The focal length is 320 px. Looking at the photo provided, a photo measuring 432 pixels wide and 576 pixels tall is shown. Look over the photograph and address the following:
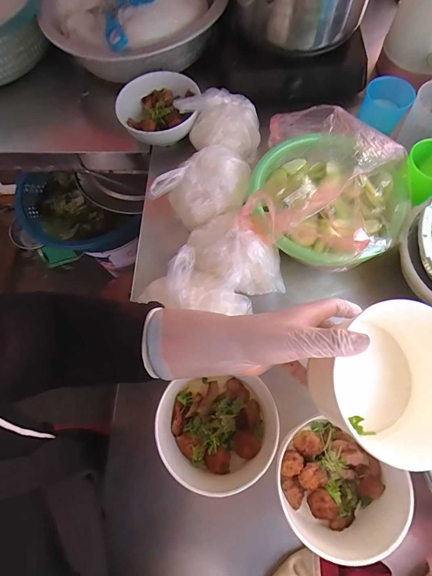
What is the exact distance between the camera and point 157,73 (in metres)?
0.589

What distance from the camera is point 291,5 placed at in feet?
1.782

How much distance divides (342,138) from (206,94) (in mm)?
259

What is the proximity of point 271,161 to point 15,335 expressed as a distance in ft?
1.393

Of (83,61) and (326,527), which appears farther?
(83,61)

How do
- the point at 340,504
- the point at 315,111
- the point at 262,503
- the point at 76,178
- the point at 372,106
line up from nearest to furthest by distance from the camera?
the point at 340,504, the point at 262,503, the point at 315,111, the point at 372,106, the point at 76,178

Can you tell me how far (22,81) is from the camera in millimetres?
645

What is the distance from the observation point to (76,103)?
2.134 ft

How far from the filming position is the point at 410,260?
1.473 feet

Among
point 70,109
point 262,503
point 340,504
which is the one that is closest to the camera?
point 340,504

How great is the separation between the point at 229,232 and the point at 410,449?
318 mm

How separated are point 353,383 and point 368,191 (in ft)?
0.953

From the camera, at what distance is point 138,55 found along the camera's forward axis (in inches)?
21.88

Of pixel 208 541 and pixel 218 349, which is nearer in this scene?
pixel 218 349

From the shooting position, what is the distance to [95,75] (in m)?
0.631

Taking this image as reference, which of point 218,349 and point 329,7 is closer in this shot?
point 218,349

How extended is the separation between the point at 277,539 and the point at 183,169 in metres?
0.512

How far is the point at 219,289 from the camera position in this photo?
42.8 centimetres

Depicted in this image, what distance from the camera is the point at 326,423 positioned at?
0.414 meters

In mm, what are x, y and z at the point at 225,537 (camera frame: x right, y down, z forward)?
(12, 313, 407)

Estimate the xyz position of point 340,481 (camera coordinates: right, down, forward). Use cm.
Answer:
(14.7, 22.9, 38.2)

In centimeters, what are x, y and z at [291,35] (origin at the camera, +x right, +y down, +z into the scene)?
(13.5, -45.2, 57.9)

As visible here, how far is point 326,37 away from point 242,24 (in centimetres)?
16.3
